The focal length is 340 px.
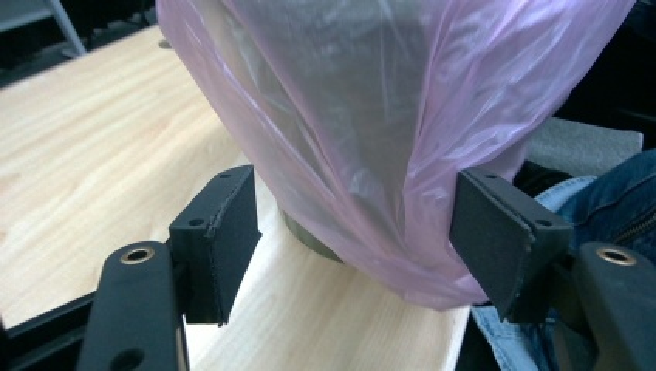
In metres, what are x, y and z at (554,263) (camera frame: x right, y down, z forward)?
(0.048, 0.017, 0.071)

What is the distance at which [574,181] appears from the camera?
1.233 feet

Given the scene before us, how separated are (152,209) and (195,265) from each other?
0.256 m

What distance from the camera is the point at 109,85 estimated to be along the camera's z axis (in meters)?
0.440

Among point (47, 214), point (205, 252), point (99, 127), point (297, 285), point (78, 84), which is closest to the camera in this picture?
point (205, 252)

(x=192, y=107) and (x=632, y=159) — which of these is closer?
(x=632, y=159)

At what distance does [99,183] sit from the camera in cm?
31.7

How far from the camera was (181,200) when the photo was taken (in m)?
0.303

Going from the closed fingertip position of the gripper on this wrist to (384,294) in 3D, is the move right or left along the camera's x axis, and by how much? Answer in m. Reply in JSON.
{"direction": "right", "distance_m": 0.031}

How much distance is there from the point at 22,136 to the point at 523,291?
48.2 centimetres

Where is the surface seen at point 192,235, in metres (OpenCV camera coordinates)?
(-0.028, 0.010, 0.070)

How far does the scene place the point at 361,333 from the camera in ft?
0.738

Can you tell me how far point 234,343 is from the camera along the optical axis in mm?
219

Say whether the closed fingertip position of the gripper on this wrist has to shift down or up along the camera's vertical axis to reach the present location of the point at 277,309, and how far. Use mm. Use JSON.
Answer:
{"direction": "down", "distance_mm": 79}

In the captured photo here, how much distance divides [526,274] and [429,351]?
0.563 ft

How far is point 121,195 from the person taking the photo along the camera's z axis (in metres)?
0.306

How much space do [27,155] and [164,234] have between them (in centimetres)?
20.0

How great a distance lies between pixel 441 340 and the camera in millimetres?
222

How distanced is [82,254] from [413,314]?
10.15 inches

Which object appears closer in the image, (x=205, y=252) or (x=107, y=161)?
(x=205, y=252)

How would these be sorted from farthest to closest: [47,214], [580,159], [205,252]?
1. [580,159]
2. [47,214]
3. [205,252]

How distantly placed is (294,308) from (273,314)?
0.015 meters

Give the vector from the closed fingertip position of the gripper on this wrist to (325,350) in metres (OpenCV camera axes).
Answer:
(-0.011, 0.099, 0.103)

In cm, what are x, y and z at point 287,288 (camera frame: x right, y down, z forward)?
(-3.0, 7.5, 24.6)

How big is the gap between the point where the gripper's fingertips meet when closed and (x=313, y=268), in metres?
0.156

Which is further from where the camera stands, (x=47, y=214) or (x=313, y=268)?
(x=47, y=214)

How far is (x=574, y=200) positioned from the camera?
1.094ft
